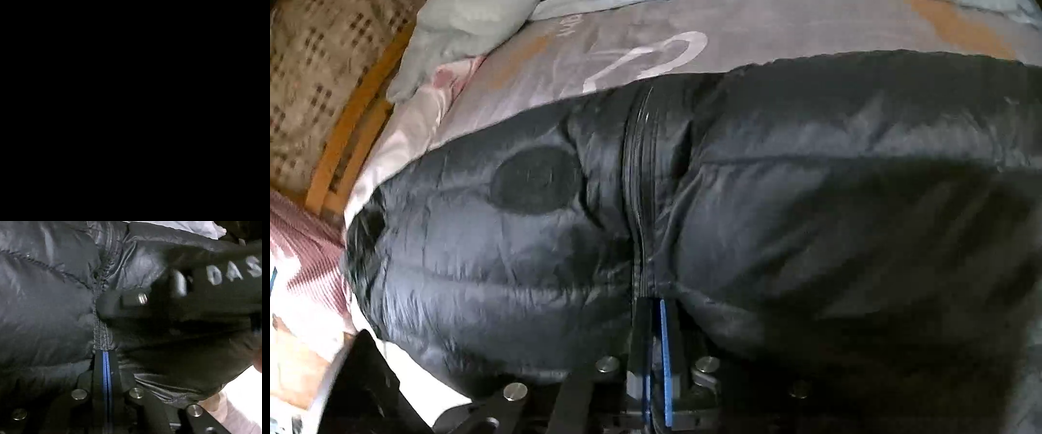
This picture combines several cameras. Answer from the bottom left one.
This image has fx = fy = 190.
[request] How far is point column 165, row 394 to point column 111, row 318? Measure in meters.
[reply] Approx. 0.067 meters
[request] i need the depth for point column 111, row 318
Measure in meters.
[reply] Approx. 0.123 meters
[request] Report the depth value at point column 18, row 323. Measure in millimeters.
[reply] Approx. 82 millimeters
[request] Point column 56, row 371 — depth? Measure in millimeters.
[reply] Approx. 99 millimeters
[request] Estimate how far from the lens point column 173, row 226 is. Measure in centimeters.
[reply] Approx. 51.9 centimeters
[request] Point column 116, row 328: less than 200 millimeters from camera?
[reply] Yep
